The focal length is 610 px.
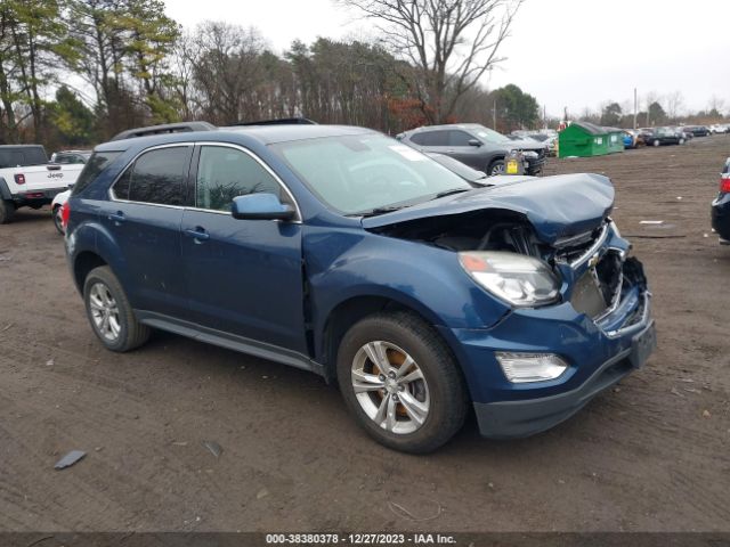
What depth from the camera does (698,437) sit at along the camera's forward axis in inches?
132

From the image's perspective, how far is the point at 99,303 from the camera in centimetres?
536

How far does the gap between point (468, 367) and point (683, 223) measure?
8031 mm

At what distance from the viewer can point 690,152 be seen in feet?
104

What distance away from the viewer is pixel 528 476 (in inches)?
123

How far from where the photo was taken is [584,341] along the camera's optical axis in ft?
9.82

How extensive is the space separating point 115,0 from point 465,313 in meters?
40.8

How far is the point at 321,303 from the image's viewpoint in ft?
11.6

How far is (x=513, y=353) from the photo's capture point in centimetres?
293

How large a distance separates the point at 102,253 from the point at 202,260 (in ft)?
4.68

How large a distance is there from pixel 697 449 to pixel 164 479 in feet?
9.32

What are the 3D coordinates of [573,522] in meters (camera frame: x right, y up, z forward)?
(0.93, -1.11, 2.74)

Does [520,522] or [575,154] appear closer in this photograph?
[520,522]

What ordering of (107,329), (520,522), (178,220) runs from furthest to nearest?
(107,329), (178,220), (520,522)

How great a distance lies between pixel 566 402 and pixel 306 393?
6.21 feet

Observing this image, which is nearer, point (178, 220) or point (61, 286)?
point (178, 220)

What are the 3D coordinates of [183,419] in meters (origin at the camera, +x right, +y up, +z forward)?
(-1.18, -0.95, 3.98)

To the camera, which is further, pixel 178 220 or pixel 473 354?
pixel 178 220

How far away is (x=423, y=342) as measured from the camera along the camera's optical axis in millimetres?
3115

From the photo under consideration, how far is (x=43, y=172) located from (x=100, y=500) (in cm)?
1358

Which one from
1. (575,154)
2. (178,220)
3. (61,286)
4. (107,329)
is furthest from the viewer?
(575,154)

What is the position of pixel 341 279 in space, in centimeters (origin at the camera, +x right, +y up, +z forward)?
(-13, -3, 338)

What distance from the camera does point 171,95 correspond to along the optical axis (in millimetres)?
39031
